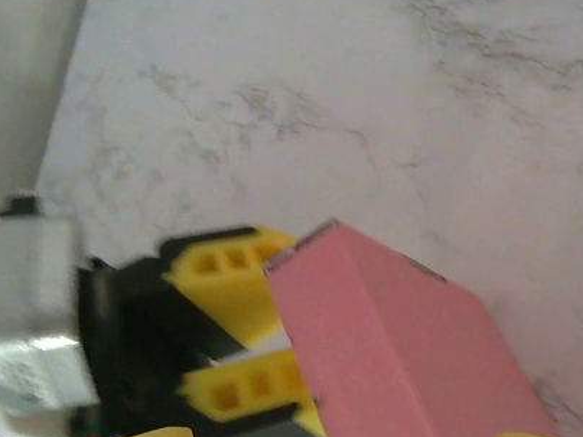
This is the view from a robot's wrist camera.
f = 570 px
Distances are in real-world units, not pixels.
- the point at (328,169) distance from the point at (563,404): 7 in
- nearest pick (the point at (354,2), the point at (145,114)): the point at (354,2)
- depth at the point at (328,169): 13 in
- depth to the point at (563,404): 9 in
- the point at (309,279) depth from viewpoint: 6 in
